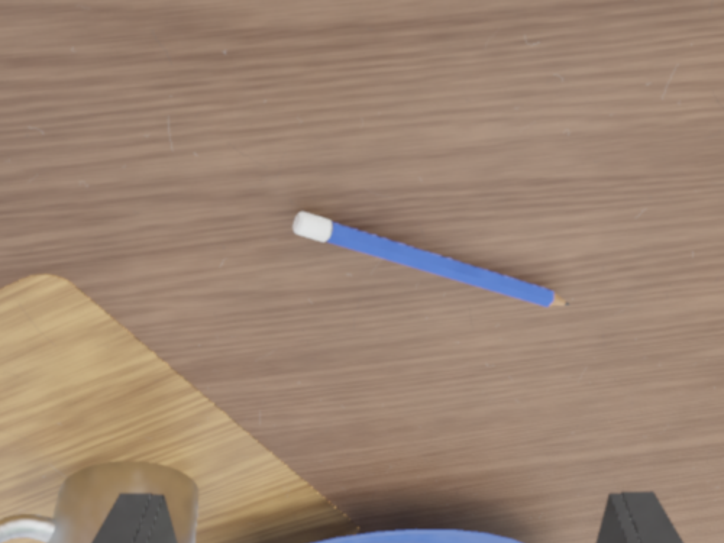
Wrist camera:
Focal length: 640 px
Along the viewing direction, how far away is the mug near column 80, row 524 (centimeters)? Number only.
28.9
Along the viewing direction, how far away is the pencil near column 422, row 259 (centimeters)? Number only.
22.8
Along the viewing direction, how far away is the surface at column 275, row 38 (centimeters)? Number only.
17.3
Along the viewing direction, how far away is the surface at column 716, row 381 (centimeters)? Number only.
32.1
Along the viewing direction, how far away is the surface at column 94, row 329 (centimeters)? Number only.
24.5
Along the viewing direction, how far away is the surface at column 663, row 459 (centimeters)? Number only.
37.5
